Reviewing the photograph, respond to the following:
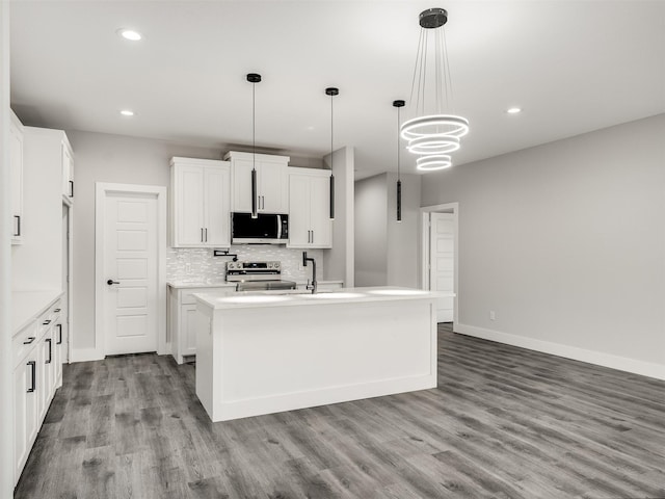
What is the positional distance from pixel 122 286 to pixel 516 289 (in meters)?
5.18

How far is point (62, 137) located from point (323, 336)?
3.13 meters

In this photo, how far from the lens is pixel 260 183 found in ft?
19.3

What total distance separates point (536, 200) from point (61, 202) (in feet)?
18.1

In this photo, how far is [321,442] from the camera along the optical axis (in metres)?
3.05

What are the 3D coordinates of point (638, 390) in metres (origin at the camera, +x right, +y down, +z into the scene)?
(2.84, 1.31, 4.18)

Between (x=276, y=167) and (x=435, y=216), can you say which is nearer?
(x=276, y=167)

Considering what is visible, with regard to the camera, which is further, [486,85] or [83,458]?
[486,85]

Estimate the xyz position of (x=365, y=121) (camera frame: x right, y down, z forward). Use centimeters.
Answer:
(36, -140, 491)

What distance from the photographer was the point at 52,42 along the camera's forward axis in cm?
311

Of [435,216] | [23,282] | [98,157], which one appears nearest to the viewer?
[23,282]

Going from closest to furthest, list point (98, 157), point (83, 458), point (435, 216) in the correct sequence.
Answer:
point (83, 458) < point (98, 157) < point (435, 216)

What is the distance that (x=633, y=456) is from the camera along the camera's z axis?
282 cm

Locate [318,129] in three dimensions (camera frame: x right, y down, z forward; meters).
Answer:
(-0.16, -1.40, 5.24)

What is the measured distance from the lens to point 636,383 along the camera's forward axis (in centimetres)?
441

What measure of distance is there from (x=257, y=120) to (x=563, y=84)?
9.77 ft

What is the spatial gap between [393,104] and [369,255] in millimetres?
4121

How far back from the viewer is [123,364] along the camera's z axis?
202 inches

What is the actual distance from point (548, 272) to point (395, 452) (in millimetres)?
3857

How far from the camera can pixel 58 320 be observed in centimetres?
406

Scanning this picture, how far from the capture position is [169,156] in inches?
227

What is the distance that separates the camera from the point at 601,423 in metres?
3.37

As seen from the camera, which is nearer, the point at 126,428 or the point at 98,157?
the point at 126,428
